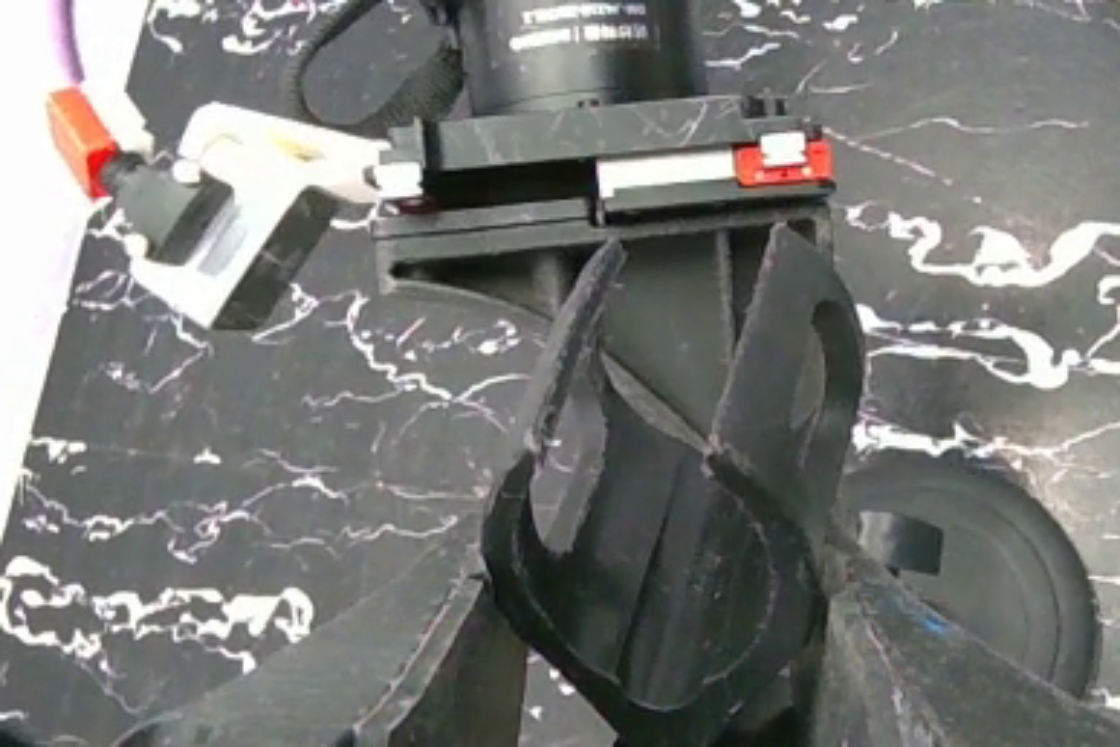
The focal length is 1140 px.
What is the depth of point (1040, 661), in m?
0.387
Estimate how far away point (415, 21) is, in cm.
58.2
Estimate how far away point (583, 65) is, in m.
0.244
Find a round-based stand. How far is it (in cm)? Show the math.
Pixel: (1046, 615)
Opposite edges: (869, 461), (1097, 644)
Apparent span = sqrt((1097 - 869)**2 + (644 - 461)**2) = 292 px
Physical span ~ 10.3 cm
Distance = focal length * physical span / apparent span = 1140 * 10.3 / 292 = 40.2 cm
